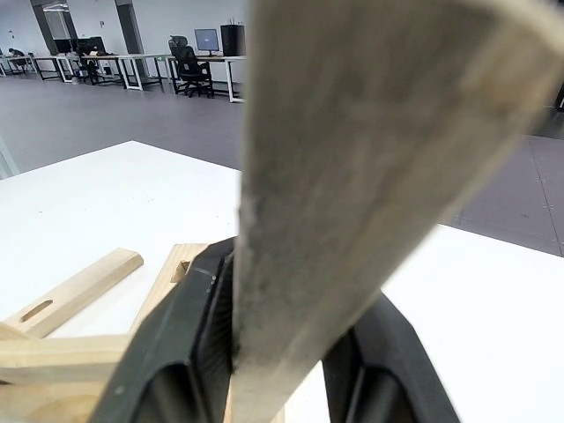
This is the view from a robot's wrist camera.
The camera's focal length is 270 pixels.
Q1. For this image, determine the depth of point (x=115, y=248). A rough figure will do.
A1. Looks like 33 cm.

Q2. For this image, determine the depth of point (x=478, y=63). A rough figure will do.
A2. Looks like 3 cm.

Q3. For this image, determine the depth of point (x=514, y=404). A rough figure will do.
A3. Looks like 19 cm.

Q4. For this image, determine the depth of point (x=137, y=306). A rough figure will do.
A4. Looks like 28 cm.

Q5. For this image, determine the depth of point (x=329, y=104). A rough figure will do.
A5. Looks like 4 cm.

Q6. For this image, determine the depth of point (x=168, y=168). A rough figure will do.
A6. Looks like 57 cm.

